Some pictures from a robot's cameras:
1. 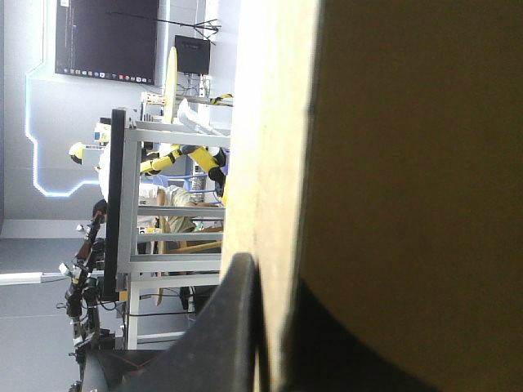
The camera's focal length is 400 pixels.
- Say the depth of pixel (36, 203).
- It's about 4.93 m away.
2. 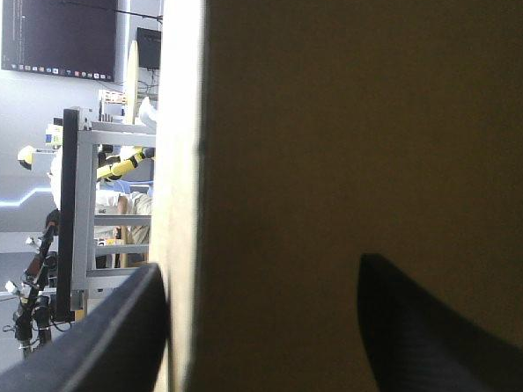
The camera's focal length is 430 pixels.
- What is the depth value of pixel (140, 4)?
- 4.82 m, roughly.
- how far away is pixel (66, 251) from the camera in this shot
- I'd estimate 1.45 m.
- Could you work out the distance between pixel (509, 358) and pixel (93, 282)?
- Around 1.60 m, point to point.
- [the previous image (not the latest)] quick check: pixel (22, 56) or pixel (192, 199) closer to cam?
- Pixel (192, 199), it seems.
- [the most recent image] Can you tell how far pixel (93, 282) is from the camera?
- Pixel (93, 282) sits about 1.52 m away.
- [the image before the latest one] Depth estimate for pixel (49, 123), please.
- Its depth is about 4.84 m.
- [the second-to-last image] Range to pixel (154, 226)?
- Looks like 3.22 m.
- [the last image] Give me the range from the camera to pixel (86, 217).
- About 1.47 m from the camera.
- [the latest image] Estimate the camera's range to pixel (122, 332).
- 0.09 m, roughly.
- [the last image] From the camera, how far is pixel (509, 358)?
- Roughly 0.07 m from the viewpoint.
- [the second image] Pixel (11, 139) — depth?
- It's 4.67 m away.
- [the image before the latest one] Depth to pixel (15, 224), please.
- I'd say 4.87 m.
